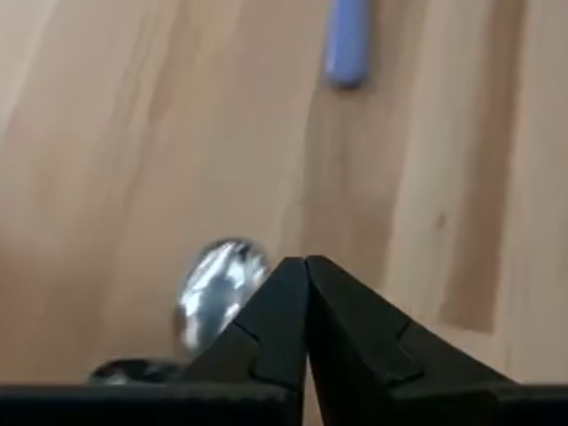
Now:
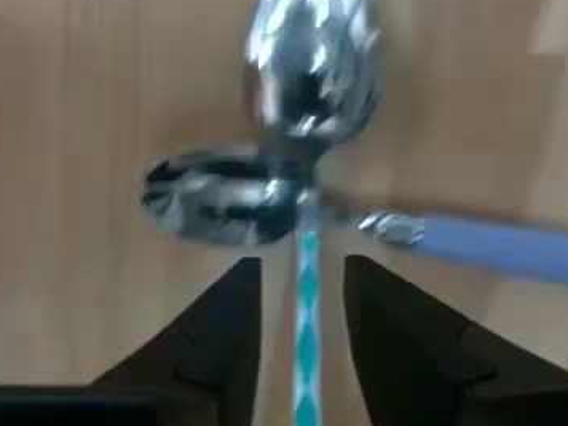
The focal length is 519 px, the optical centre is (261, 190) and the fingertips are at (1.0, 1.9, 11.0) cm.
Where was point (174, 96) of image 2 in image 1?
[123, 325]
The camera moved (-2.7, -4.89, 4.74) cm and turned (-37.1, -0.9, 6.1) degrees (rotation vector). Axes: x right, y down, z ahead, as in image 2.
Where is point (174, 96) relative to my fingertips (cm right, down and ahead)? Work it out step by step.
Same point in image 1: (123, 325)
Lens distortion: small
Corrected for the turn = (123, 325) rotated by (37.1, 0.9, -6.1) degrees = (124, -10)
Shift in y = -10 - 96 = -106 px
Pixels from centre = -10 - 190 = -200 px
Depth = (focal length * move down - pixels from centre * move ahead) / shift = (519 * (-4.89) - (-200) * 4.74) / (-106) = (-2537.91 - (-948)) / (-106) = -1589.91 / (-106) = 15.0 cm
Right of the camera = (x - centre x) * depth / focal length = (174 - 261) * 15.0 / 519 = -2.5 cm
Down from the camera = (y - centre y) * depth / focal length = (96 - 190) * 15.0 / 519 = -2.7 cm
From the fingertips = (right, down, depth) - fingertips = (-2.5, -2.7, 15.0) - (1.0, 1.9, 11.0) = (-3.5, -4.6, 4.0) cm
Is that point where the fingertips would close? no
